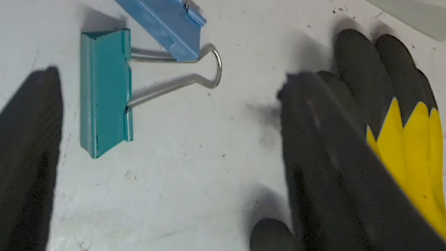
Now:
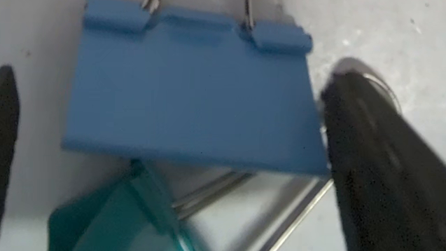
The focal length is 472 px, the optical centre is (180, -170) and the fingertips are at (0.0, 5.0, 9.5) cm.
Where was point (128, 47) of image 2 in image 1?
out of view
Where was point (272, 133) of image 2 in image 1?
[181, 46]
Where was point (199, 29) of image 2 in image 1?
out of view
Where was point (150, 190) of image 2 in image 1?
[128, 39]
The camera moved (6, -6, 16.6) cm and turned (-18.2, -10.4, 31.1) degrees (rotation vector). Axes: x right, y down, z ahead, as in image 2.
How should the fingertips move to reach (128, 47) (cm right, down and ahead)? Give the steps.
Match in image 1: out of view, so can't triangulate
Estimated depth ~ 9.8 cm
Right of the camera ~ -1.1 cm
Down from the camera ~ 4.2 cm
Offset = (right, down, depth) - fingertips = (-1.1, 4.2, 9.8) - (0.0, 5.0, 9.5) = (-1.1, -0.8, 0.3) cm
If I closed now, would that point be between the fingertips? maybe
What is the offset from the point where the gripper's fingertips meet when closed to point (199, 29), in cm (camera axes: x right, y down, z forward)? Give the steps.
Match in image 1: out of view, so can't triangulate
Estimated depth ~ 10.3 cm
Right of the camera ~ 0.4 cm
Down from the camera ~ 4.1 cm
Offset = (right, down, depth) - fingertips = (0.4, 4.1, 10.3) - (0.0, 5.0, 9.5) = (0.4, -0.9, 0.8) cm
If I closed now, would that point be between the fingertips? maybe
